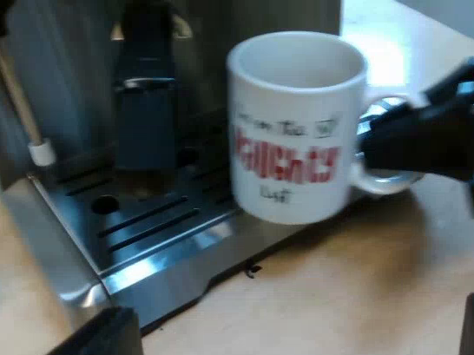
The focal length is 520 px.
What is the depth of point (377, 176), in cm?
34.4
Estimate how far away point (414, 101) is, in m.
0.297
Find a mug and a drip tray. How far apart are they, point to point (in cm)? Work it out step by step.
Mug: at (295, 130), depth: about 28.9 cm
Drip tray: at (148, 221), depth: about 34.7 cm
Difference across the image: about 10.8 cm
Depth difference = 34.7 - 28.9 = 5.8 cm
Total distance = sqrt(difference across the image^2 + depth difference^2) = sqrt(10.8^2 + 5.8^2) = 12.3 cm
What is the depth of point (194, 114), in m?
0.427
